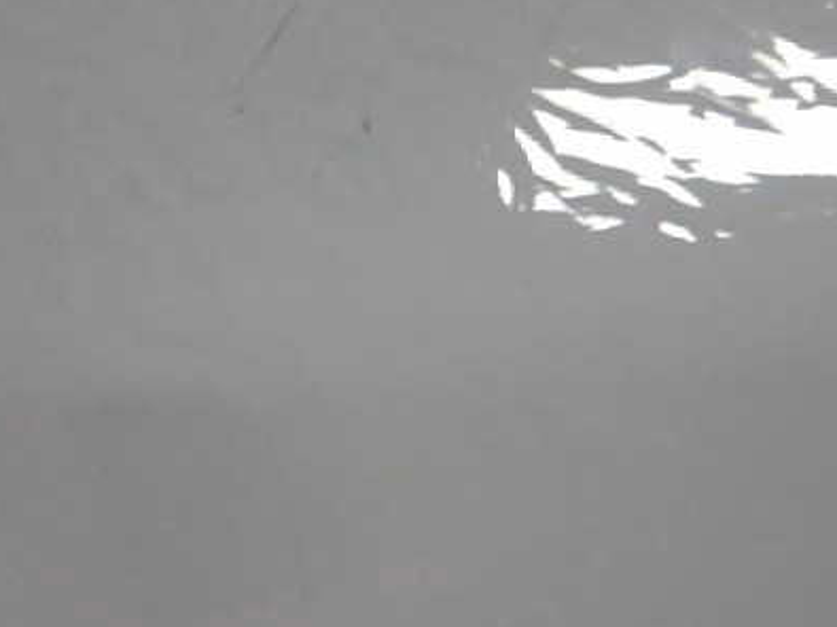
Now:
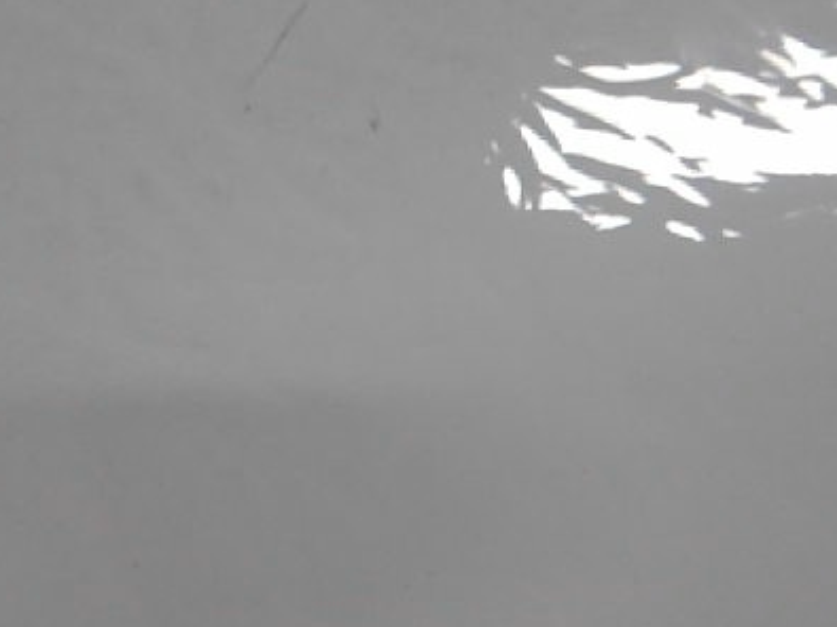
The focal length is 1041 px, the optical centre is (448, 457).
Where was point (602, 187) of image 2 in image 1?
[595, 188]
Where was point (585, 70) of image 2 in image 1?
[577, 72]
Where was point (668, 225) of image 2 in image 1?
[661, 226]
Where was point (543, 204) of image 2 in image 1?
[536, 205]
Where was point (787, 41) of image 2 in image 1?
[778, 42]
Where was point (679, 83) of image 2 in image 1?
[671, 84]
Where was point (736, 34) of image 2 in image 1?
[727, 36]
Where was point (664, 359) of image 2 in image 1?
[658, 359]
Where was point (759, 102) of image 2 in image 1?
[751, 103]
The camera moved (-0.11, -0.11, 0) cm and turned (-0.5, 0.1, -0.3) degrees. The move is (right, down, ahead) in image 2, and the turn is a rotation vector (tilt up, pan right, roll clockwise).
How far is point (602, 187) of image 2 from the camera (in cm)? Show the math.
In image 1: (595, 188)
Lens distortion: small
Without the rotation = (595, 188) rotated by (0.5, -0.1, 0.3) degrees = (595, 179)
Shift in y = 179 - 187 = -8 px, too small to triangulate
Estimated depth ≈ 15.1 cm
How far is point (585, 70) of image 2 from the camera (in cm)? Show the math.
In image 1: (577, 72)
Lens distortion: small
Without the rotation = (577, 72) rotated by (0.5, -0.1, 0.3) degrees = (578, 62)
Shift in y = 62 - 70 = -8 px, too small to triangulate
Estimated depth ≈ 15.4 cm
